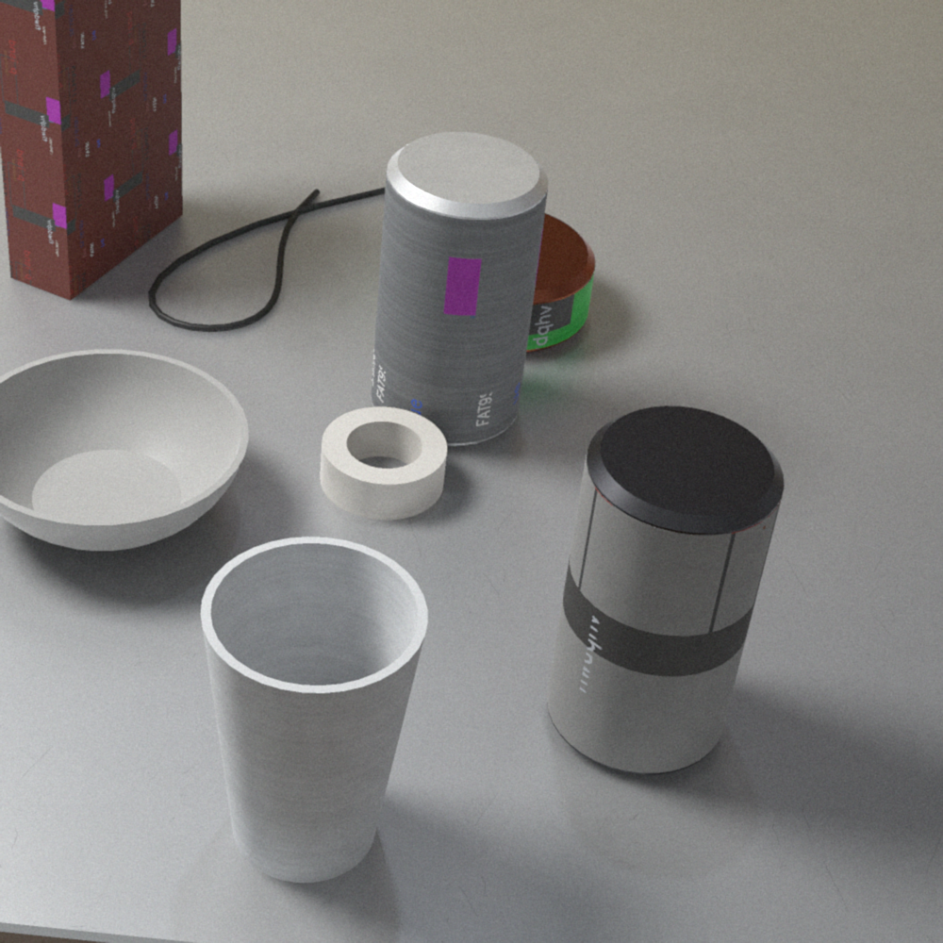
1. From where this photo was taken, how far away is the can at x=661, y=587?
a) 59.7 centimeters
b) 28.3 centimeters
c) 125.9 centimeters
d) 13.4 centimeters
a
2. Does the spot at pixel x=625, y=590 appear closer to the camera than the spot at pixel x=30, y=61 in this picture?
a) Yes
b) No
a
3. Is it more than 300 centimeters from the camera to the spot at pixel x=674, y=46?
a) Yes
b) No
b
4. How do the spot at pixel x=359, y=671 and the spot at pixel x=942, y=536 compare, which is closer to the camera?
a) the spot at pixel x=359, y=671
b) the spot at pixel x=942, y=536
a
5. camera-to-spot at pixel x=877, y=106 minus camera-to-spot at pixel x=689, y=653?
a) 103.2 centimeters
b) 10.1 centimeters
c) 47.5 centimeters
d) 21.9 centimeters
c
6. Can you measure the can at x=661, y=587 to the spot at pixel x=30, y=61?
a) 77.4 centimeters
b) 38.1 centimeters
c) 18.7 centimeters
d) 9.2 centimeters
b
